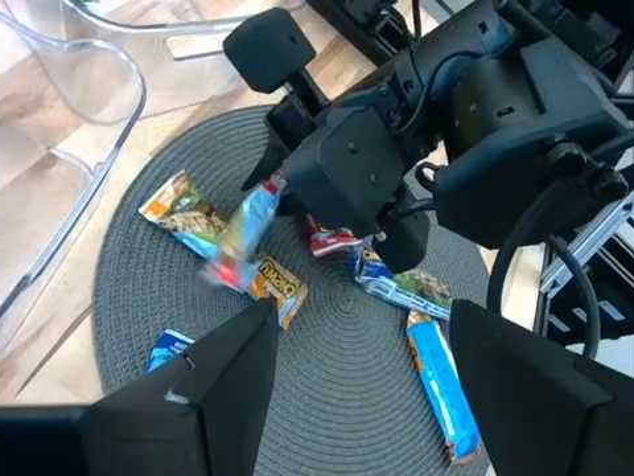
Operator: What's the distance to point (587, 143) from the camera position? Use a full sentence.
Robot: Point (587, 143) sits 6.4 inches from the camera.
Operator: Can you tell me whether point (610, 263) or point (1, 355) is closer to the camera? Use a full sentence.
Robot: Point (610, 263) and point (1, 355) differ in depth, and the closer of them is point (1, 355).
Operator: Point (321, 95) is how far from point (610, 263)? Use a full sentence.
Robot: The Euclidean distance from point (610, 263) to point (321, 95) measures 20.1 inches.
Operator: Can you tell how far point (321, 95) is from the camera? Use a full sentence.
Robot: Point (321, 95) has a depth from the camera of 10.7 inches.
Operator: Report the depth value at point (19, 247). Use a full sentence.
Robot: The camera is separated from point (19, 247) by 10.1 inches.
